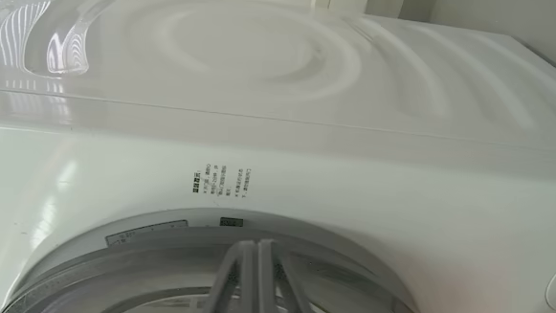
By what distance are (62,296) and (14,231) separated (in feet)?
0.249

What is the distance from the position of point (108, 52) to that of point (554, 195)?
47.7 centimetres

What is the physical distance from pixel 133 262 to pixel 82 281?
0.057m

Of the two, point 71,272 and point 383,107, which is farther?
point 383,107

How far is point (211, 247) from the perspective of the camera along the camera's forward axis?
0.398 metres

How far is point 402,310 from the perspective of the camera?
463mm

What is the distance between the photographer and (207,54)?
1.879 feet

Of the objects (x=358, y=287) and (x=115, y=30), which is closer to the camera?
(x=358, y=287)

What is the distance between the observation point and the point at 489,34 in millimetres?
896

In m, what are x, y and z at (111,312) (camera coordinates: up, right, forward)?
(-0.164, -0.177, 0.465)

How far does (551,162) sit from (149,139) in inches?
14.42

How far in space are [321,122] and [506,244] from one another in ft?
0.730

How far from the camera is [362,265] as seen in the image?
1.427ft

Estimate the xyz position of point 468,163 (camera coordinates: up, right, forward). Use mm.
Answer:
(-7, 166, 426)

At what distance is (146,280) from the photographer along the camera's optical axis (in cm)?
41.8

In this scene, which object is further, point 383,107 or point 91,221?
point 383,107

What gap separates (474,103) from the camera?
1.813ft

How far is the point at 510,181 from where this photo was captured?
17.11 inches

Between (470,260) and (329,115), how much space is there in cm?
20.5

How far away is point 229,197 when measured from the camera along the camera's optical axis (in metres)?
0.412

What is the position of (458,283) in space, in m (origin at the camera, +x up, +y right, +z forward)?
(-0.135, 0.189, 0.492)
